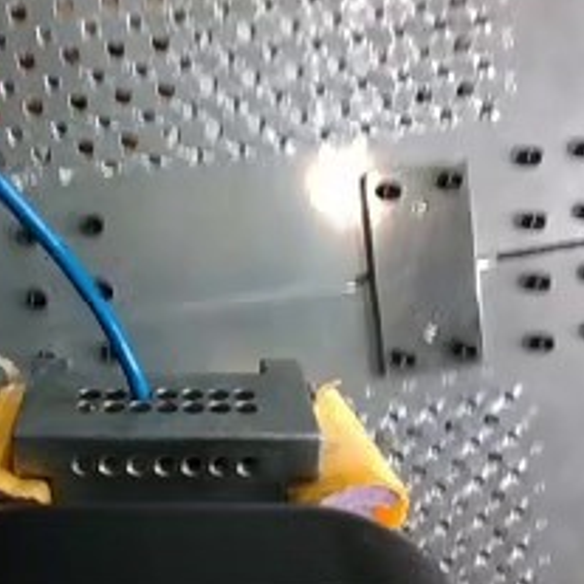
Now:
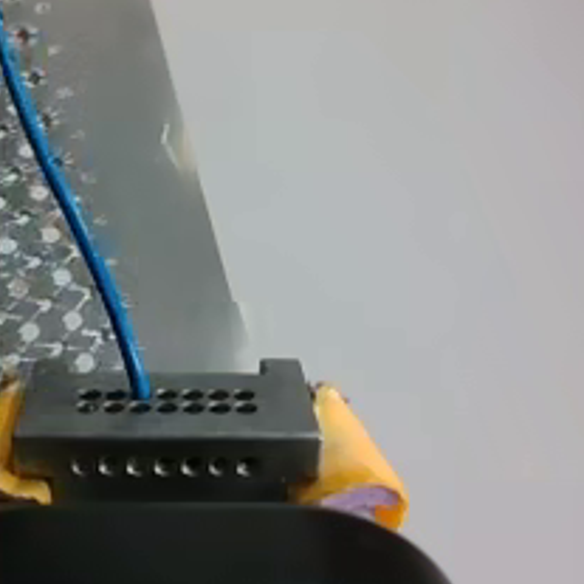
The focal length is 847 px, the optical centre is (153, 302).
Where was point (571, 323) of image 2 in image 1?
out of view
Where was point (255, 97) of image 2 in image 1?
out of view
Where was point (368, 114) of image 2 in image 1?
out of view
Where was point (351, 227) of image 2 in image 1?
out of view
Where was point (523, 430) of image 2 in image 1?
out of view
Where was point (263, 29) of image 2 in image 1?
out of view
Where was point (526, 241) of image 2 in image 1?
out of view
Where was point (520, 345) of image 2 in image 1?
out of view
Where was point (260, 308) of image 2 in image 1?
out of view
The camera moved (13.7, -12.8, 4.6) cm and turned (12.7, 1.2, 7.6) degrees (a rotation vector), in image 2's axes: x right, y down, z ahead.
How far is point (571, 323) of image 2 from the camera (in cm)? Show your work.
Same point in image 1: out of view, so can't triangulate
Estimated depth: about 42.7 cm
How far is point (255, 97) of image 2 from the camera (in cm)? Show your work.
Same point in image 1: out of view, so can't triangulate
Estimated depth: about 40.7 cm
